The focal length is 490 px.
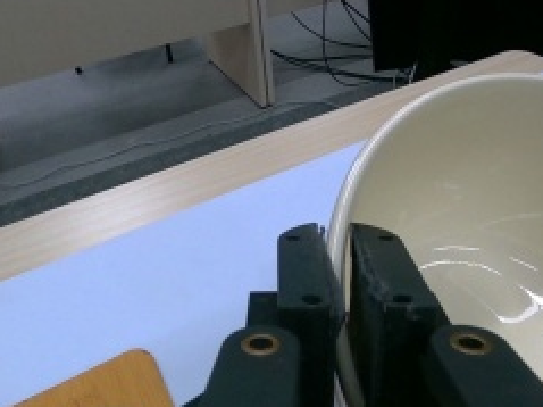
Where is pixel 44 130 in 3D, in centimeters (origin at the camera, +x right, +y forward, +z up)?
(-86.8, 193.2, 27.6)

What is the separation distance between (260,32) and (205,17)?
205mm

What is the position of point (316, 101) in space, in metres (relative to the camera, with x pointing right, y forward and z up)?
(0.178, 1.918, 0.393)

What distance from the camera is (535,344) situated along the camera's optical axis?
0.146 m

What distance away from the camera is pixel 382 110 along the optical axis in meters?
0.556

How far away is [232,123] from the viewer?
1842 millimetres

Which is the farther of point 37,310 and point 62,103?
point 62,103

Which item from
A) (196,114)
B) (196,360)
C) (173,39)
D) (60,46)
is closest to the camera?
(196,360)

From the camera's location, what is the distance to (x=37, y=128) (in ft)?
6.389

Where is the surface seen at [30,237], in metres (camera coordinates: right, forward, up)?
(-0.212, 0.441, -0.031)

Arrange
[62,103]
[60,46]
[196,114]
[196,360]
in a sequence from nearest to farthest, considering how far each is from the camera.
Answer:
1. [196,360]
2. [60,46]
3. [196,114]
4. [62,103]

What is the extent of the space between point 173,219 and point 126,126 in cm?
159.0

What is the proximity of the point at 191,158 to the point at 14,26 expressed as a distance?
0.622 meters

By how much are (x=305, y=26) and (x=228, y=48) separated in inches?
25.53

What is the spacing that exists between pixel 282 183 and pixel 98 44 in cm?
129.0

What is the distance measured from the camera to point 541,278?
152 millimetres

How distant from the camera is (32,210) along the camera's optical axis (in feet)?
5.059

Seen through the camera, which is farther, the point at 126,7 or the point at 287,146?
the point at 126,7

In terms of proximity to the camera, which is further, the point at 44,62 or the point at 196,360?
the point at 44,62

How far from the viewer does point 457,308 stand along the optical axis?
0.156 metres

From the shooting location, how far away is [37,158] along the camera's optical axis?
70.09 inches

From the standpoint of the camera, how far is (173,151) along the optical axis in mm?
1738

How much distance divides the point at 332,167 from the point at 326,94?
5.140ft
